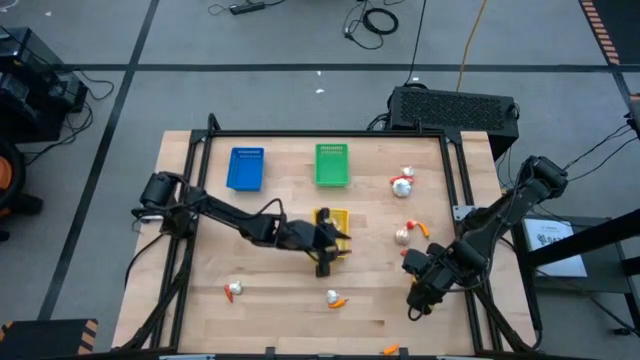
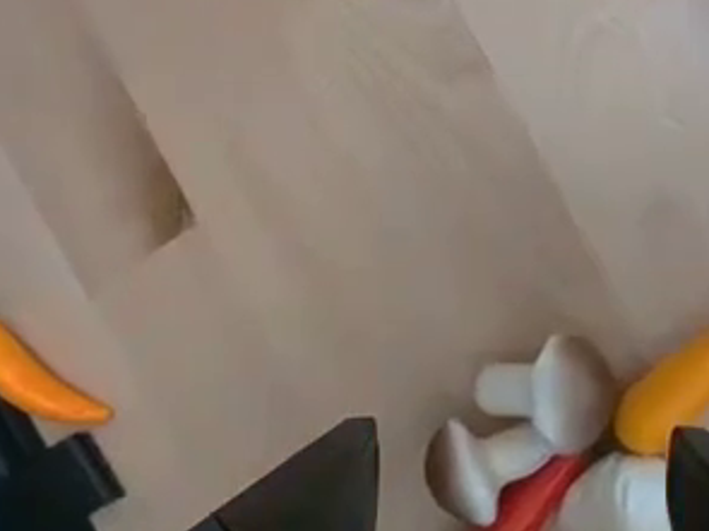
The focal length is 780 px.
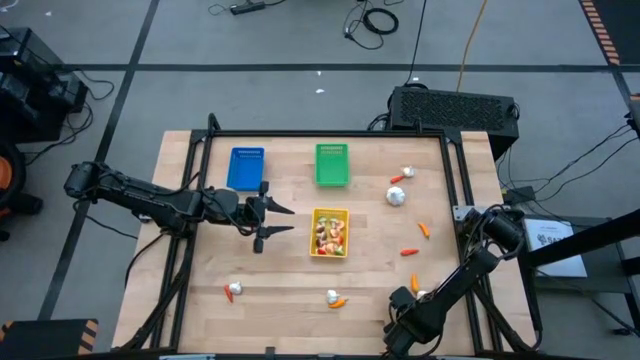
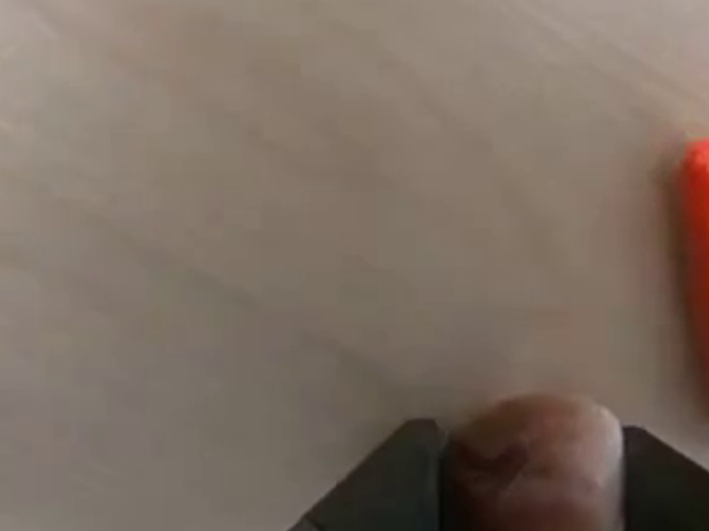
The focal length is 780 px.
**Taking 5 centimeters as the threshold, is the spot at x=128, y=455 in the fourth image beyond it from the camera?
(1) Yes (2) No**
(1)

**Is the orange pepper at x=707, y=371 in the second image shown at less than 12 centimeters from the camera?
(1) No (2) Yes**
(1)

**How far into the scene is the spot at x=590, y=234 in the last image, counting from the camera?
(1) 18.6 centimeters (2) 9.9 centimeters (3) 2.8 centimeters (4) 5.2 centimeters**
(2)

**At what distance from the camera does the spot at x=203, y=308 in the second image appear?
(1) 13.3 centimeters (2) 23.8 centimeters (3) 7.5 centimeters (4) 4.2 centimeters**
(2)

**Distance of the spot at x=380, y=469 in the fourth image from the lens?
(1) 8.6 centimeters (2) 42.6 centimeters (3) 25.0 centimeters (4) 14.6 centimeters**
(1)

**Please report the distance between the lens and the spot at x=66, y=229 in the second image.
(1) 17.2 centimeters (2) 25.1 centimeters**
(2)

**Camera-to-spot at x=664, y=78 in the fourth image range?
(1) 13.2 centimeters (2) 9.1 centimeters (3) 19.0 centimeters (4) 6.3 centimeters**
(2)

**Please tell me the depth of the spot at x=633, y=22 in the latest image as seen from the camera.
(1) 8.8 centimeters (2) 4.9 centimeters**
(1)

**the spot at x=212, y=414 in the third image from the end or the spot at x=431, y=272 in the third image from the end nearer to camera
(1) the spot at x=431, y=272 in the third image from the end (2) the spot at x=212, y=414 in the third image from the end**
(1)

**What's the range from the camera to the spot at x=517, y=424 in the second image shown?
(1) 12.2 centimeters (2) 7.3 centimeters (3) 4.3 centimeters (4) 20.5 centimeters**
(4)

